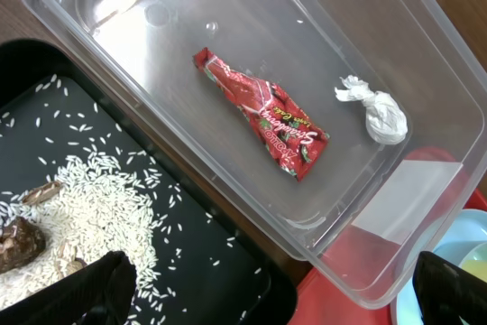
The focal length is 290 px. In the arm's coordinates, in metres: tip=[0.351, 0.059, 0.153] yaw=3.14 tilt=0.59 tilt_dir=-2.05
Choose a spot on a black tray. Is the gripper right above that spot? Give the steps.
Black tray: pixel (223, 290)
Where the gripper would land: (217, 214)
Error right in the picture ≈ 0.007 m
Error up in the picture ≈ -0.065 m
Picture right, in the arm's axes = (cos(yaw), sin(yaw)) = (cos(3.14), sin(3.14)) = (-1.000, 0.002)
Picture up, in the arm's axes = (-sin(yaw), cos(yaw)) = (-0.002, -1.000)
Move = error right × picture right + error up × picture up = 0.007 × (-1.000, 0.002) + (-0.065) × (-0.002, -1.000) = (-0.007, 0.065) m
Target = tip + move = (0.351, 0.059) + (-0.007, 0.065) = (0.344, 0.124) m
Length of the move = √((-0.007)² + 0.065²) = 0.065 m
Lined up (within 0.02 m)? 0.065 ≥ 0.02, so no
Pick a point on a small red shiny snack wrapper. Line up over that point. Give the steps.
Small red shiny snack wrapper: pixel (295, 139)
Where the gripper would land: (217, 214)
Error right in the picture ≈ 0.066 m
Error up in the picture ≈ 0.065 m
Picture right, in the arm's axes = (cos(yaw), sin(yaw)) = (cos(3.14), sin(3.14)) = (-1.000, 0.002)
Picture up, in the arm's axes = (-sin(yaw), cos(yaw)) = (-0.002, -1.000)
Move = error right × picture right + error up × picture up = 0.066 × (-1.000, 0.002) + 0.065 × (-0.002, -1.000) = (-0.066, -0.065) m
Target = tip + move = (0.351, 0.059) + (-0.066, -0.065) = (0.285, -0.006) m
Length of the move = √((-0.066)² + (-0.065)²) = 0.093 m
Already lined up (within 0.02 m)? 0.093 ≥ 0.02, so no
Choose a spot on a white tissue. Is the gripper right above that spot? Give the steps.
White tissue: pixel (387, 129)
Where the gripper would land: (217, 214)
Error right in the picture ≈ 0.151 m
Error up in the picture ≈ 0.076 m
Picture right, in the arm's axes = (cos(yaw), sin(yaw)) = (cos(3.14), sin(3.14)) = (-1.000, 0.002)
Picture up, in the arm's axes = (-sin(yaw), cos(yaw)) = (-0.002, -1.000)
Move = error right × picture right + error up × picture up = 0.151 × (-1.000, 0.002) + 0.076 × (-0.002, -1.000) = (-0.151, -0.076) m
Target = tip + move = (0.351, 0.059) + (-0.151, -0.076) = (0.200, -0.017) m
Length of the move = √((-0.151)² + (-0.076)²) = 0.169 m
Lined up (within 0.02 m)? 0.169 ≥ 0.02, so no
